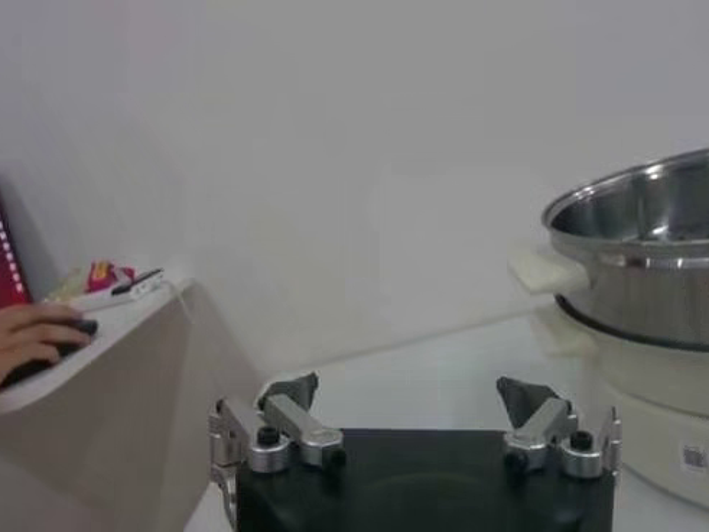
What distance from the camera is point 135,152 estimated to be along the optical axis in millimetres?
739

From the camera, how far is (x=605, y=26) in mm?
599

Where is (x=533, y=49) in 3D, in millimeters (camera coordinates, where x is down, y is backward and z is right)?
(-290, -619, 241)

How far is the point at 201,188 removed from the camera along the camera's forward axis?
2.433ft

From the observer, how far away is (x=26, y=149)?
76.3 centimetres

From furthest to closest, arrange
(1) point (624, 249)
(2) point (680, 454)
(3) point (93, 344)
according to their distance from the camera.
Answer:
(3) point (93, 344), (2) point (680, 454), (1) point (624, 249)

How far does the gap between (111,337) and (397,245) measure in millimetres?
398

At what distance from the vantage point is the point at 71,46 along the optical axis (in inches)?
27.71

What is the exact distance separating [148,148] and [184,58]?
14.2 centimetres

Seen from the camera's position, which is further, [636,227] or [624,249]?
[636,227]

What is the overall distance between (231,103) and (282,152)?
0.319ft

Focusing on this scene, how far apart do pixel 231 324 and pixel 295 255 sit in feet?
0.55

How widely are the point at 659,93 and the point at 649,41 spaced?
6.9cm

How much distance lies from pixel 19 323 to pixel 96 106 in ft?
1.24

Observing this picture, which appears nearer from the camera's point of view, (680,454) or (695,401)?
(695,401)

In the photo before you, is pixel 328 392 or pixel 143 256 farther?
pixel 143 256

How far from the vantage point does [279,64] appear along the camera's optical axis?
66.9 centimetres

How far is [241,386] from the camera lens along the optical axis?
83.8cm

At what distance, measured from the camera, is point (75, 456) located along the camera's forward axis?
92.5 cm

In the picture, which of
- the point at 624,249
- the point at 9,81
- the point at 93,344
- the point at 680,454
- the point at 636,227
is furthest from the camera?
the point at 9,81

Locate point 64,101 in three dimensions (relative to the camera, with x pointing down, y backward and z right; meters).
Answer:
(-0.240, -0.731, -0.425)

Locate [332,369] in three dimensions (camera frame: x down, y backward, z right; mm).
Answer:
(164, -758, -33)

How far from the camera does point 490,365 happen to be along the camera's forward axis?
24.71 inches
